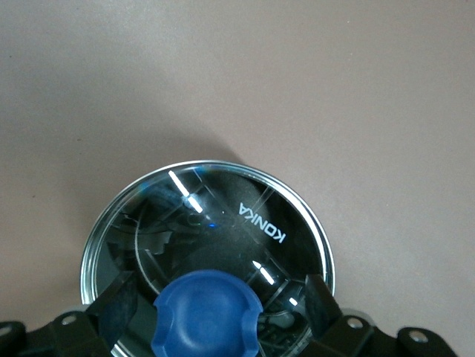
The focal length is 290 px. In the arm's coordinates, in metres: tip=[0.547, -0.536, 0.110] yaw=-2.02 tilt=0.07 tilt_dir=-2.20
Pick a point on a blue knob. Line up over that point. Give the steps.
Blue knob: pixel (207, 314)
Going straight down, the gripper lands at: (221, 290)
Error right in the picture ≈ -0.007 m
Error up in the picture ≈ -0.003 m
Picture right, in the arm's axes = (cos(yaw), sin(yaw)) = (cos(-2.02), sin(-2.02)) = (-0.434, -0.901)
Picture up, in the arm's axes = (-sin(yaw), cos(yaw)) = (0.901, -0.434)
Move = error right · picture right + error up · picture up = -0.007 · (-0.434, -0.901) + (-0.003) · (0.901, -0.434) = (0.000, 0.008) m
Goal = tip + move = (0.547, -0.536) + (0.000, 0.008) = (0.547, -0.528) m
Distance to move = √(0.000² + 0.008²) = 0.008 m
Lined up before moving (within 0.02 m)? 0.008 < 0.02, so yes
